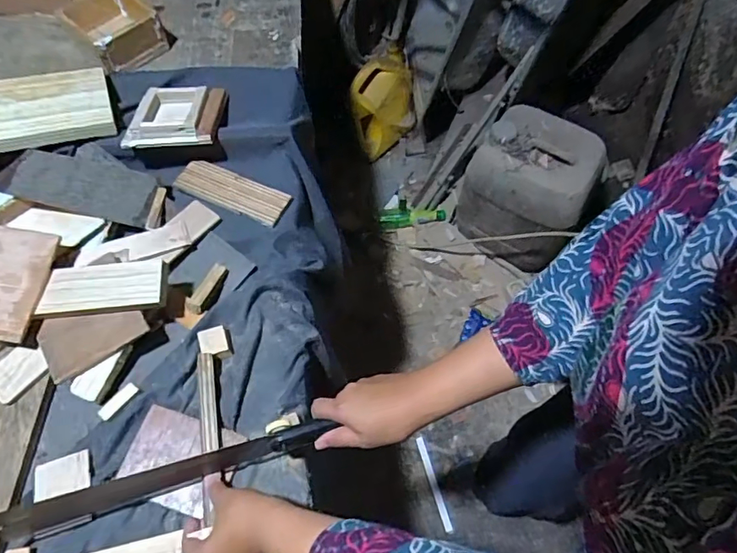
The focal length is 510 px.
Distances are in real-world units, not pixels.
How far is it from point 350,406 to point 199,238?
12.15 inches

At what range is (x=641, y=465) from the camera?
0.28 meters

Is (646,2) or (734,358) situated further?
(646,2)

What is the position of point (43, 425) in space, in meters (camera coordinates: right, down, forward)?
(-0.348, 0.160, 0.542)

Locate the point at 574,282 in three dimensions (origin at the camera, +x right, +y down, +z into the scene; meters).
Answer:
(0.173, 0.005, 0.425)

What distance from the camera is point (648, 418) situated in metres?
0.29

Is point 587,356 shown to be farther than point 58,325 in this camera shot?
No

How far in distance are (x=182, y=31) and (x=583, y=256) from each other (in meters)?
0.79

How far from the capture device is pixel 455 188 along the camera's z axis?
1.52 metres

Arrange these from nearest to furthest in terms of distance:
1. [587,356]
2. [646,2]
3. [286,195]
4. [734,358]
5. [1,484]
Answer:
[734,358]
[587,356]
[1,484]
[286,195]
[646,2]

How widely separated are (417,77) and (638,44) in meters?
0.67

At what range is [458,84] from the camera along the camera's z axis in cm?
147.2

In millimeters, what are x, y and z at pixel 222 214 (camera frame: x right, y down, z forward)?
(-192, -82, 667)

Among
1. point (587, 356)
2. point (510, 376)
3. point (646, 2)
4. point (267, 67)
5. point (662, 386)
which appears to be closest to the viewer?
point (662, 386)

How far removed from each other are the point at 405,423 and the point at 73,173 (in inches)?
20.39

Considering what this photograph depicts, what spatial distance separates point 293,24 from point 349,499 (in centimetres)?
104.9

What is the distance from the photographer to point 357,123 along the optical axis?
5.071 ft

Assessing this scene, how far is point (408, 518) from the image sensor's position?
1210mm

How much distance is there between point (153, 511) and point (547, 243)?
110.5 centimetres

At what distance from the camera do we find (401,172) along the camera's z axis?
1.65m

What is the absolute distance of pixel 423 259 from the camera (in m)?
1.47

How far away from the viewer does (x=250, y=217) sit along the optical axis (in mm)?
664

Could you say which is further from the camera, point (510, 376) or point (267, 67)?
point (267, 67)
